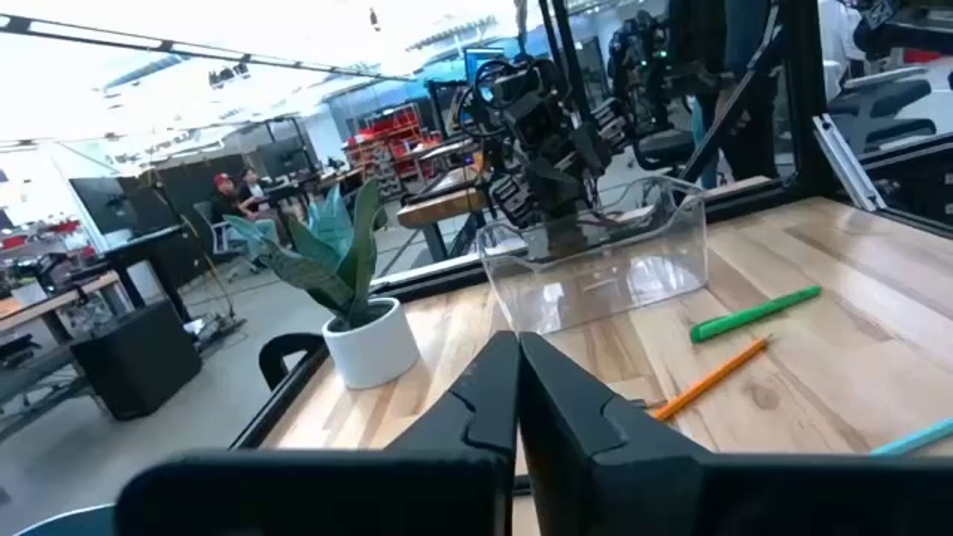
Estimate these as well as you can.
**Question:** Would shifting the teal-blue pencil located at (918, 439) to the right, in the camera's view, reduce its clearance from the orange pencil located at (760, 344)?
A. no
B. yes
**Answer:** A.

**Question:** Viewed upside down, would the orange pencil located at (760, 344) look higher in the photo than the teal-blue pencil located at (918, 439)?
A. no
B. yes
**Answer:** A.

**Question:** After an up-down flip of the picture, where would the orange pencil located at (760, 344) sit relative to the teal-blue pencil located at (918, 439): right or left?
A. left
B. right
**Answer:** A.

